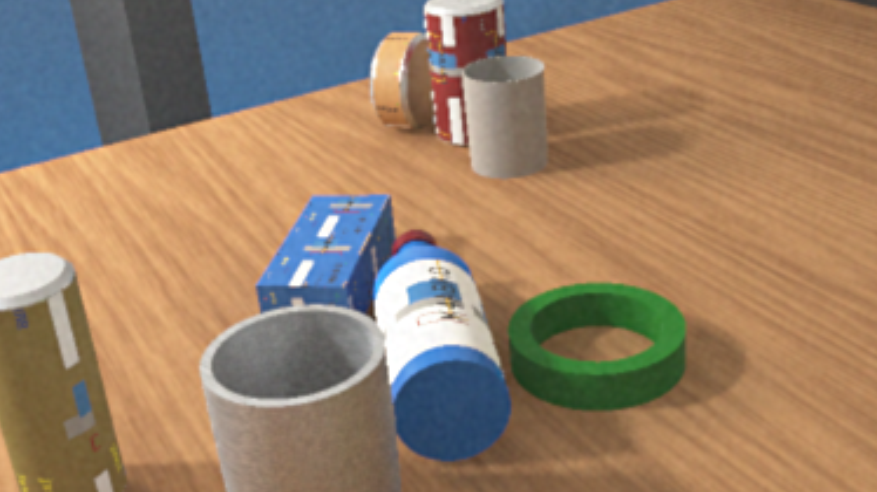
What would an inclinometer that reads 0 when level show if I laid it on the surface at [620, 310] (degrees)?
90
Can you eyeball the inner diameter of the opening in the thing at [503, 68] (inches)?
2.5
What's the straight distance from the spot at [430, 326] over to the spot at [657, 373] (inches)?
5.1
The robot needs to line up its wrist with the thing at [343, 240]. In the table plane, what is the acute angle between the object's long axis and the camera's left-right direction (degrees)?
80
